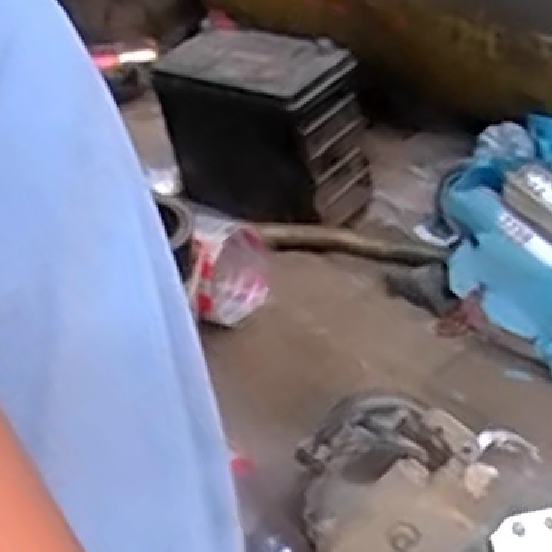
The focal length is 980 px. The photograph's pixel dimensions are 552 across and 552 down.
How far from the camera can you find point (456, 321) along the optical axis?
3.314ft

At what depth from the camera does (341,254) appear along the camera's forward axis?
113.9 cm

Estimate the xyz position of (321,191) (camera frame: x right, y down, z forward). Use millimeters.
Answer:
(56, -103, 1172)

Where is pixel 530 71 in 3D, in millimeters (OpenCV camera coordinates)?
(290, -233, 1085)

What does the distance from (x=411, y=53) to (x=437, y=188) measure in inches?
7.67

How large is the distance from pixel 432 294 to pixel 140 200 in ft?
1.973

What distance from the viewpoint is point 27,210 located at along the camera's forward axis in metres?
0.421

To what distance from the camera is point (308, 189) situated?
1.177m

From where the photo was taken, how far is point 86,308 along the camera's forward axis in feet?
1.435

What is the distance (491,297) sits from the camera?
0.935 metres

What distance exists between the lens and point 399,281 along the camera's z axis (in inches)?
42.06

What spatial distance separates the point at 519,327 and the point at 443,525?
0.348 meters

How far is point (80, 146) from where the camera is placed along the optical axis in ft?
1.452

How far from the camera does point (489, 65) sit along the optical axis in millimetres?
1149

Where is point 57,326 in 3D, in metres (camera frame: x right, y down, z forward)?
(-0.092, 0.020, 0.428)
